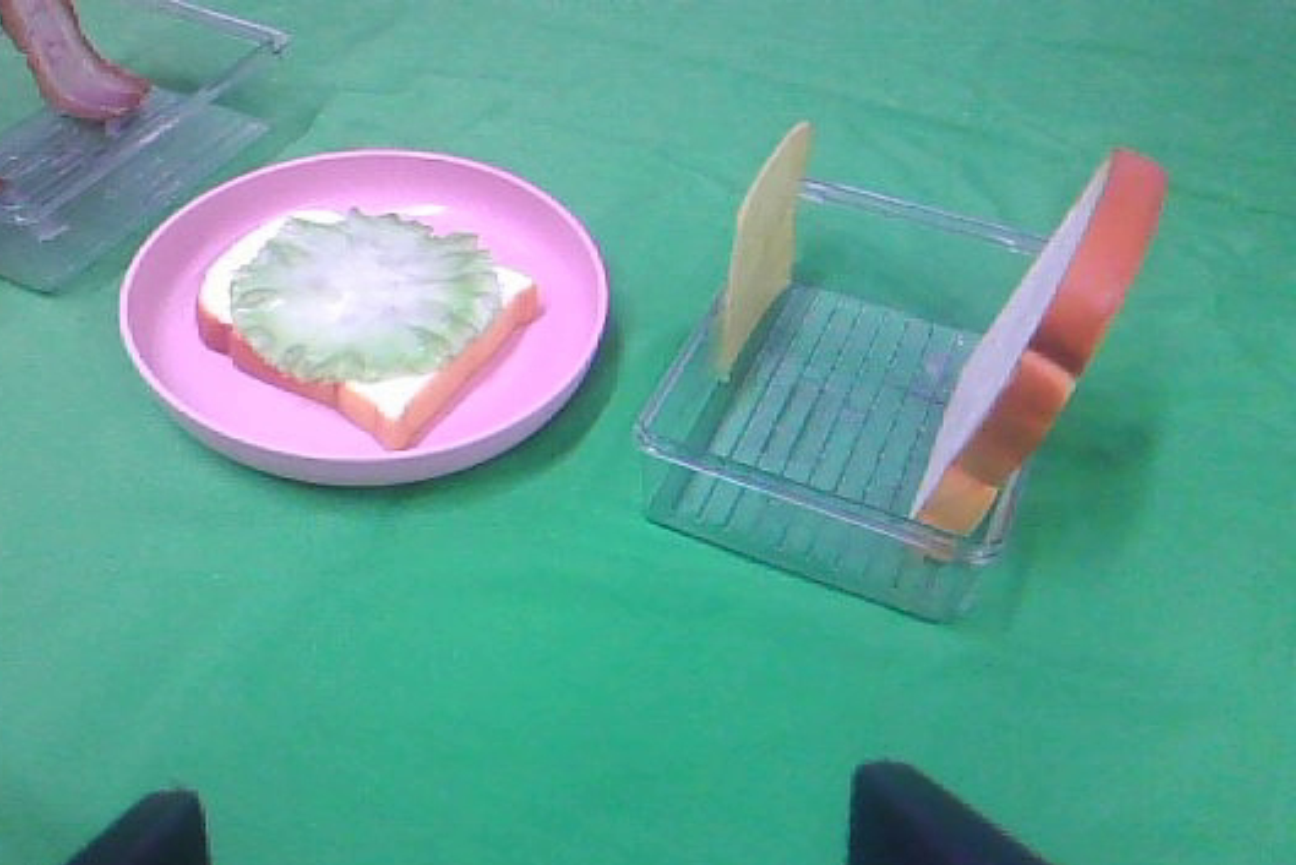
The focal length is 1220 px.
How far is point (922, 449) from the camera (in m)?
0.50
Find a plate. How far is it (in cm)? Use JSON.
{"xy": [263, 427], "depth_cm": 49.7}
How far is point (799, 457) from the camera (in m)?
0.49
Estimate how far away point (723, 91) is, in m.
0.69
